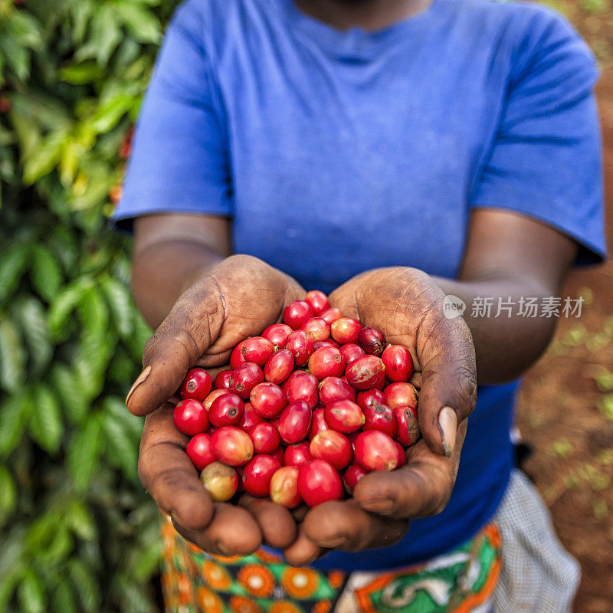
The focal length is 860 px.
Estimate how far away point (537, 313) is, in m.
0.494
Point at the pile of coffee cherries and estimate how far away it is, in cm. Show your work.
Position in the image: (300, 408)
Opposite edges: (188, 450), (411, 372)
Size in pixels = √((411 - 188)² + (450 - 372)²) = 236 px
Actual size ≈ 12.0 cm
Distance = focal length × actual size / size in pixels = 860 × 12.0 / 236 = 43.7 cm
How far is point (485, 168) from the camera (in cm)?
53.4
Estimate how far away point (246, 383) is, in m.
0.445
